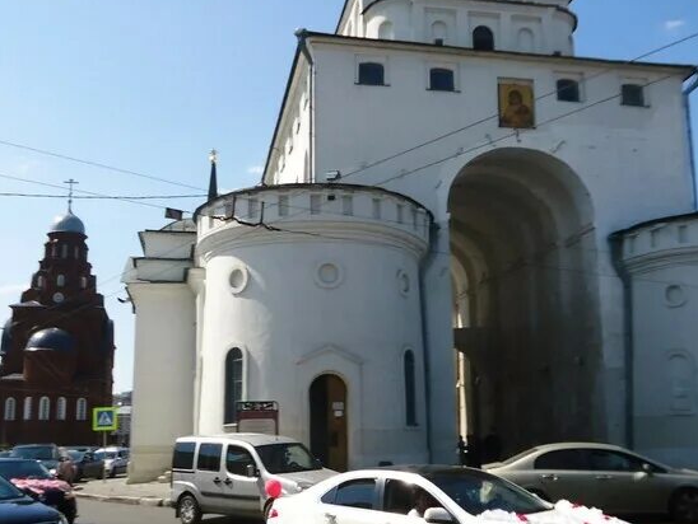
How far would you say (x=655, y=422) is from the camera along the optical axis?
81.7ft

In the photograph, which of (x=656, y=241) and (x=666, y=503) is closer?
(x=666, y=503)

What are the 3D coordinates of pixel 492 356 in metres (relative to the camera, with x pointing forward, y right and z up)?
(35.50, 6.34, -4.20)

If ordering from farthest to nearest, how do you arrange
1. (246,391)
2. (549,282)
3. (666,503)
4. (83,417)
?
1. (83,417)
2. (549,282)
3. (246,391)
4. (666,503)

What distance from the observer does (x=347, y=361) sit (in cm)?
2190

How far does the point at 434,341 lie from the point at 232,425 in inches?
261

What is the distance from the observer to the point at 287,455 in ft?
52.7

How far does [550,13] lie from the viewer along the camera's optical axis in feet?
106

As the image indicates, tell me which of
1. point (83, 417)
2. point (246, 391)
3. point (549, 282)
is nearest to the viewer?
point (246, 391)

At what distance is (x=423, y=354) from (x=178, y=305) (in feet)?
38.8

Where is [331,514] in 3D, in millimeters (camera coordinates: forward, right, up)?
(8976, -194, -2839)

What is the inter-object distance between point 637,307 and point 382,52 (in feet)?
39.3

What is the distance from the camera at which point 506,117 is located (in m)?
27.7

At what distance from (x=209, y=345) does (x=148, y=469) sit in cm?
915

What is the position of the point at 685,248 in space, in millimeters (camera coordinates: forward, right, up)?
(25234, 10558, 419)

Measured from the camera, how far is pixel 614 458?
15.3 m

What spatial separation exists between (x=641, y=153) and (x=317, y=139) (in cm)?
1168

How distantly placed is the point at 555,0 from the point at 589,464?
81.1 ft

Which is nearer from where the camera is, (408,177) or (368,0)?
(408,177)

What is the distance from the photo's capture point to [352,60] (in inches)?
1067

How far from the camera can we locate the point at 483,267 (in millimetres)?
37825

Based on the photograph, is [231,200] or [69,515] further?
[231,200]

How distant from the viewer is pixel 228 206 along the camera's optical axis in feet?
77.4
